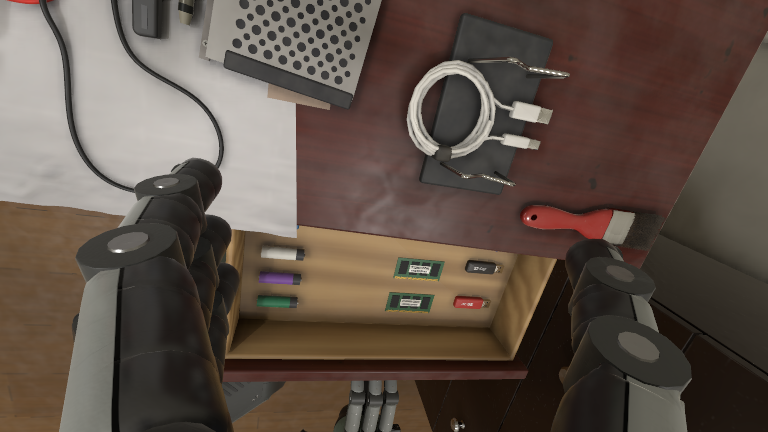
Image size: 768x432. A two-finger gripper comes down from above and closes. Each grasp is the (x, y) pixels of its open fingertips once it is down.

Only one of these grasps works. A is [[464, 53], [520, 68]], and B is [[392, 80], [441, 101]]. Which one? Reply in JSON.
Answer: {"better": "B", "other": "finger_hits_object"}

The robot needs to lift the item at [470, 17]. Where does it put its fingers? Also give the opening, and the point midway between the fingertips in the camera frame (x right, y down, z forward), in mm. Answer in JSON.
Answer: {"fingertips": [[457, 118], [545, 137]], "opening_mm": 86, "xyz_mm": [100, -74, 285]}

